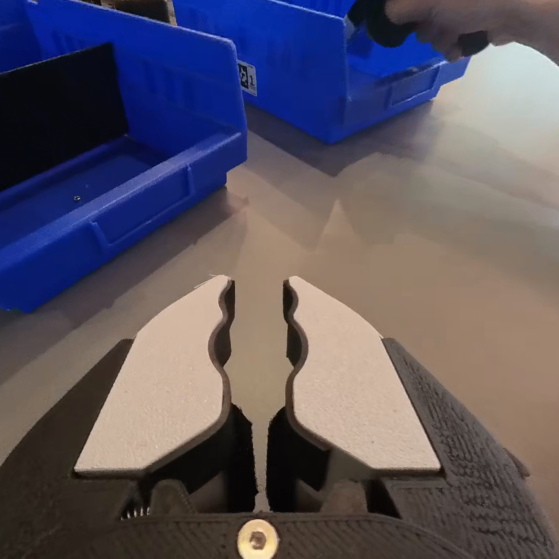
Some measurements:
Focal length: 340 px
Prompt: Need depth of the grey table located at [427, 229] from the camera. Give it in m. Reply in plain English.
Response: 0.277 m from the camera.

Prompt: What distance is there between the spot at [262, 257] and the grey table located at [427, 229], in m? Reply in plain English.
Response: I get 0.131 m.

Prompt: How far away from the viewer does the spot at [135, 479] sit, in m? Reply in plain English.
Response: It's 0.058 m away.

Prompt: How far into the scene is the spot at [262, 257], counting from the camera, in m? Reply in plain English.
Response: Around 0.249 m.

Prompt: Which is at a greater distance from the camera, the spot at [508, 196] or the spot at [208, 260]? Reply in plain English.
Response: That's the spot at [508, 196].

